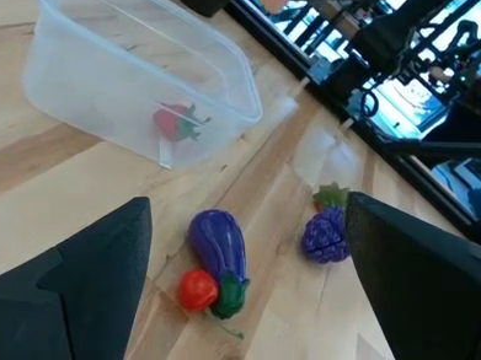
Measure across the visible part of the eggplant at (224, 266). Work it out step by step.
Physical size ≈ 7.1 cm
Edges: (206, 210), (238, 309)
Size in pixels = √((238 − 206)² + (309 − 210)²) = 104 px
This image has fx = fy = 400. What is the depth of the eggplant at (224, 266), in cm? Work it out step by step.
Depth = focal length × physical size / size in pixels = 400 × 7.1 / 104 = 27.3 cm
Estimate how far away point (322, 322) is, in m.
0.322
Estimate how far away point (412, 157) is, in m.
0.782
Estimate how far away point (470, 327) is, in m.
0.061
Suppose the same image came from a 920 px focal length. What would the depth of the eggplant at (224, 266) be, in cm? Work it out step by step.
Depth = focal length × physical size / size in pixels = 920 × 7.1 / 104 = 62.8 cm
